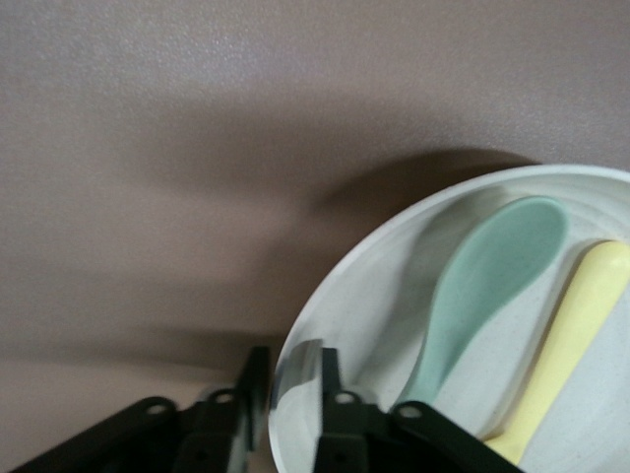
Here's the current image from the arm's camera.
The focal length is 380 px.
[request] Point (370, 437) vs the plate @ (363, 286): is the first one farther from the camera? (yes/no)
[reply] No.
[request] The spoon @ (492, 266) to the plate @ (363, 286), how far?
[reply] 1.9 inches.
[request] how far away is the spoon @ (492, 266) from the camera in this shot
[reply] 5.4 inches.
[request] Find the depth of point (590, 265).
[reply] 6.3 inches.
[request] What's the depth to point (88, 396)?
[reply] 6.4 inches.
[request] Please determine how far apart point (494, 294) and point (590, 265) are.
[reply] 2.1 inches.
